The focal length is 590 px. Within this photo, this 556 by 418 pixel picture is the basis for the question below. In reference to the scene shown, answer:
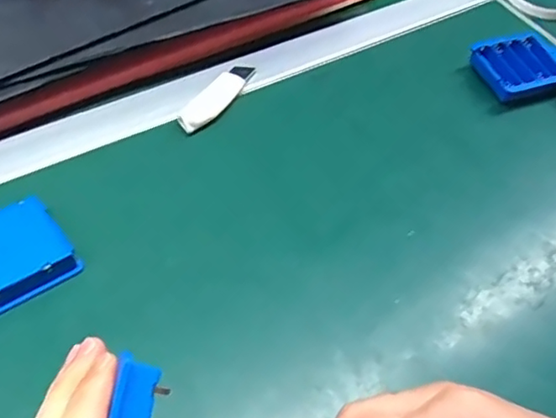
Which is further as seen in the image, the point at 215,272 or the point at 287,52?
the point at 287,52

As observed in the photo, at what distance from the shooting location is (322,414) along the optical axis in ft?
1.083

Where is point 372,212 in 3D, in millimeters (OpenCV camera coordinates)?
(69, 3, 425)

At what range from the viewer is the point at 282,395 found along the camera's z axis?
33.9 cm

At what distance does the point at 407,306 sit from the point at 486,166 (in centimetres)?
13.9

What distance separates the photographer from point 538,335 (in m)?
0.359

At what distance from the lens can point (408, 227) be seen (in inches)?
16.26

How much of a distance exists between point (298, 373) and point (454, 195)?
0.181 m

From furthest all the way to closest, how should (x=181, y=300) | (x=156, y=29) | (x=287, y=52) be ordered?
(x=287, y=52), (x=156, y=29), (x=181, y=300)

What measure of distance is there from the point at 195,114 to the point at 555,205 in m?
0.282

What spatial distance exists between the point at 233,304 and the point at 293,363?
5.6cm

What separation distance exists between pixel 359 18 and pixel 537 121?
0.197 metres

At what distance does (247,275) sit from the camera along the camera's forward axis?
391 millimetres

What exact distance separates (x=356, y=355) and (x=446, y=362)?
0.055m

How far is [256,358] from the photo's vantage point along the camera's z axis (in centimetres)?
35.4

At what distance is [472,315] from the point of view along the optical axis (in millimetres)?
369

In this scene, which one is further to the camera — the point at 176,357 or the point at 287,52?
the point at 287,52

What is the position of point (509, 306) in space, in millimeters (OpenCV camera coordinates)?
(151, 64, 371)

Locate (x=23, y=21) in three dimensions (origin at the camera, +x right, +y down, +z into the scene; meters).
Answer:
(-0.188, -0.139, 0.462)

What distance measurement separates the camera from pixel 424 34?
0.544 metres

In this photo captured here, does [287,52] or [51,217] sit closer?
[51,217]

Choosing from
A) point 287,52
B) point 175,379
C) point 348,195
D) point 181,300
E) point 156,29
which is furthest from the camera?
point 287,52

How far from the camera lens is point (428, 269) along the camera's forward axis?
0.394 m
